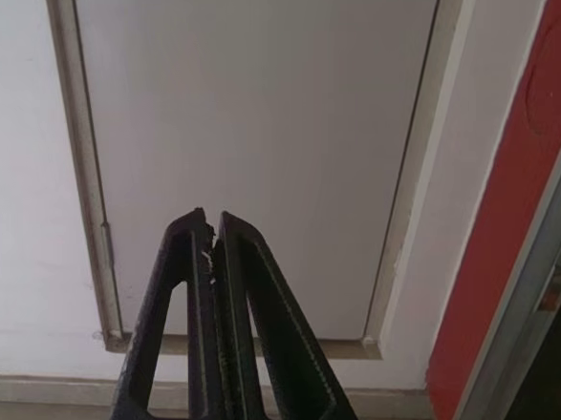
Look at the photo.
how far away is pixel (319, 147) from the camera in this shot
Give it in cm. 105.8 centimetres
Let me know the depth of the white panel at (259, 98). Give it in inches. 39.4 inches
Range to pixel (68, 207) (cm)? 106.4 centimetres
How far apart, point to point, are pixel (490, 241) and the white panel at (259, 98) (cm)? 41.8 centimetres
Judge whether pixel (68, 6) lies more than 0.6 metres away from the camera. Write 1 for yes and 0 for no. 1
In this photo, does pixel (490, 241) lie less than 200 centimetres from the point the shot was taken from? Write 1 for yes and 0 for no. 1
